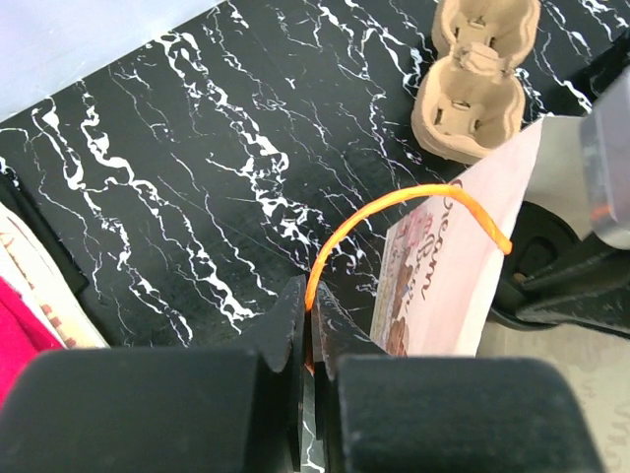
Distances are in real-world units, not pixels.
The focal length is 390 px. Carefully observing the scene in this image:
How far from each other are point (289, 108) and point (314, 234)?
150 millimetres

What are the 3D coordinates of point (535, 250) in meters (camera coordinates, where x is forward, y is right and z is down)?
(0.251, 0.145, 0.007)

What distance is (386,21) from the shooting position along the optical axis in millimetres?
476

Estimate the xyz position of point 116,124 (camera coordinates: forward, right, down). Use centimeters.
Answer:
(42.4, -22.2, -12.9)

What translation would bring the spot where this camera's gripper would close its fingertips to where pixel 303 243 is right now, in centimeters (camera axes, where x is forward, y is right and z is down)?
(27.4, -1.2, -1.5)

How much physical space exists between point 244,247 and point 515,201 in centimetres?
30.0

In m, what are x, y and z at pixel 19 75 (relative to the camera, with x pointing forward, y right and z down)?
(0.379, -0.296, -0.164)

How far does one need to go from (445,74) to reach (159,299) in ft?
1.26

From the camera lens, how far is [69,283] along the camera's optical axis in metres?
0.39

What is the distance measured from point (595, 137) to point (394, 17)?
45.2 cm

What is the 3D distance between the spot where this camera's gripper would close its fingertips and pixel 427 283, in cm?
10.1

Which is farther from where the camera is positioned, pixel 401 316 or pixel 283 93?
pixel 283 93

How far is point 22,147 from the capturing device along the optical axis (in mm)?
411

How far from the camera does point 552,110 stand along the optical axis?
1.569 feet

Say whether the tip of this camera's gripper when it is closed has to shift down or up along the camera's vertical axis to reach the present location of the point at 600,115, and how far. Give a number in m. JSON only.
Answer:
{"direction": "up", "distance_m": 0.052}

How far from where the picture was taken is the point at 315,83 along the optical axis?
454 mm

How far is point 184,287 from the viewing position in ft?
1.33

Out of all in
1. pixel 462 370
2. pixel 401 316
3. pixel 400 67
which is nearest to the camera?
pixel 462 370

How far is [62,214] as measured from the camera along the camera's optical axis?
40.4cm

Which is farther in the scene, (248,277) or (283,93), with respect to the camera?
(283,93)

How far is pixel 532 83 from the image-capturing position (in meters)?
0.48

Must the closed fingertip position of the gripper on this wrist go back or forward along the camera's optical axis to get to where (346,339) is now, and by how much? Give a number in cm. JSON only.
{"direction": "back", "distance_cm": 6.3}

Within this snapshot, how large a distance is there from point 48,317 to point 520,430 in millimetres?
431

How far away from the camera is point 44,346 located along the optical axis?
344 millimetres

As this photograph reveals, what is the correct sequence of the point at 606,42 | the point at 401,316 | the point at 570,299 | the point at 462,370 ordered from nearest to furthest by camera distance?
the point at 462,370, the point at 570,299, the point at 401,316, the point at 606,42

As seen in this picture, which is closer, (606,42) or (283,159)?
(283,159)

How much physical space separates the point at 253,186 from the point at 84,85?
0.22 meters
